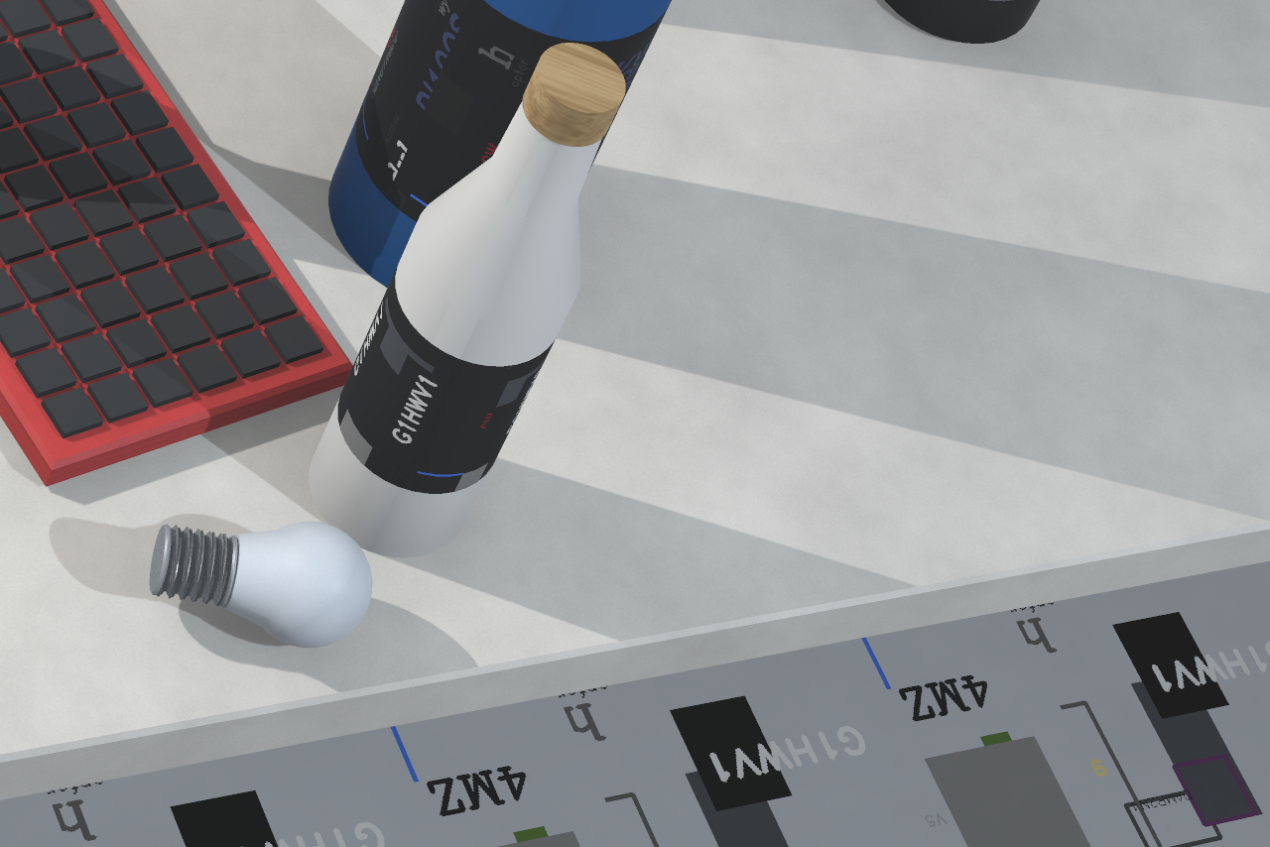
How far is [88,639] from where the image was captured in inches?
57.98

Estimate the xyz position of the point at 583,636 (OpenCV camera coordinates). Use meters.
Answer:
(-0.018, 0.077, 1.543)

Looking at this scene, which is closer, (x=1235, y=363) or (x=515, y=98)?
(x=515, y=98)

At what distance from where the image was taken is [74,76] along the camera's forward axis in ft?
5.26

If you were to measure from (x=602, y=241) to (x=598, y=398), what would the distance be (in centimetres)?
7.9

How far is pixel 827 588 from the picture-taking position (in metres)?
1.59

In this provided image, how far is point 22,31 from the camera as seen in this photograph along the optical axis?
1.61 m

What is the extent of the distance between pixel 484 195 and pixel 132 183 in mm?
213

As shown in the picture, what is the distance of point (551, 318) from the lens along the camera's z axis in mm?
1442

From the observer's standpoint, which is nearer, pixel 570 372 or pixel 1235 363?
pixel 570 372

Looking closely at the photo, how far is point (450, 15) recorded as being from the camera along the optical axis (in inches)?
59.63

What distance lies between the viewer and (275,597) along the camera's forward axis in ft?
4.82

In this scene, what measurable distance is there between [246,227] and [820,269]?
241mm

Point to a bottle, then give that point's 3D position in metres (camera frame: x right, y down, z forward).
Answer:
(467,321), at (-0.056, -0.034, 1.435)

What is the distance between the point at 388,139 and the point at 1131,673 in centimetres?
133.7

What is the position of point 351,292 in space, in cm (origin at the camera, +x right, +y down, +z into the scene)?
(-10.7, -4.9, 160.6)

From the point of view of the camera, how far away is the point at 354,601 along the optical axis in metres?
1.48

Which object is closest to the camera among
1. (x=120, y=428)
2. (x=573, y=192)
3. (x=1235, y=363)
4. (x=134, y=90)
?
(x=573, y=192)
